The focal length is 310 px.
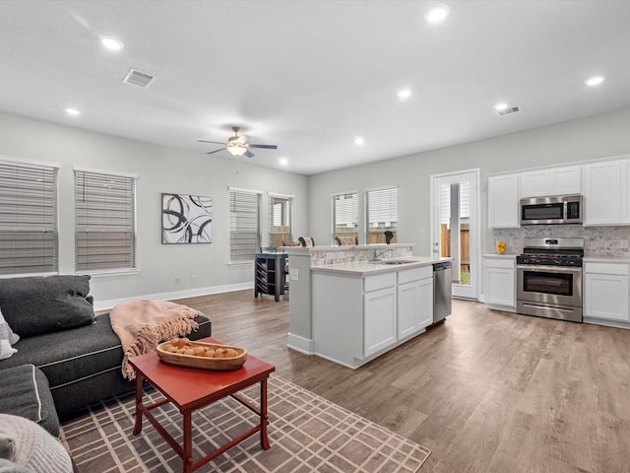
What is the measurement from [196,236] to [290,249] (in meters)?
3.59

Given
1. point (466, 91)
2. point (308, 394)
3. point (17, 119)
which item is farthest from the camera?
point (17, 119)

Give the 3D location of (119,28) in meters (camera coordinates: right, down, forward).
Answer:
(-1.62, -1.72, 2.56)

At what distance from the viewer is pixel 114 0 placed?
226 cm

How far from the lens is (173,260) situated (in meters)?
5.95

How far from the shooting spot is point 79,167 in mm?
4883

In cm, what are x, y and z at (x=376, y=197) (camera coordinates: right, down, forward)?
(144, -91, 722)

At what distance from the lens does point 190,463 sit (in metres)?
1.46

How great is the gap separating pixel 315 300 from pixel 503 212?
12.4ft

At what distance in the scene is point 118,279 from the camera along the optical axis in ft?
17.3

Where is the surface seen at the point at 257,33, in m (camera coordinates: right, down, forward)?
(-0.49, -1.73, 2.63)

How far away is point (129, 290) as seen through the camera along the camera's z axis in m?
5.38

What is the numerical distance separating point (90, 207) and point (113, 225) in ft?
1.42

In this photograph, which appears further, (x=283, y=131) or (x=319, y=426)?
(x=283, y=131)

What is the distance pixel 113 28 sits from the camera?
2.56 meters

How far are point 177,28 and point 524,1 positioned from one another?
270cm

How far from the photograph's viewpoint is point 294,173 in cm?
827

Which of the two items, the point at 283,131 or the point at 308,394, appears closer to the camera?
the point at 308,394

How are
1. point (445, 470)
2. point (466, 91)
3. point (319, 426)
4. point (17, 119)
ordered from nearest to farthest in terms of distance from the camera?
point (445, 470), point (319, 426), point (466, 91), point (17, 119)

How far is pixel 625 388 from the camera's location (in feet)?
7.93

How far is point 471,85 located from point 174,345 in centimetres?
393

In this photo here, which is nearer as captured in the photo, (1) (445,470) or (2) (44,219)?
(1) (445,470)

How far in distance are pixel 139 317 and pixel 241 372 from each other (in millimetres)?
1411
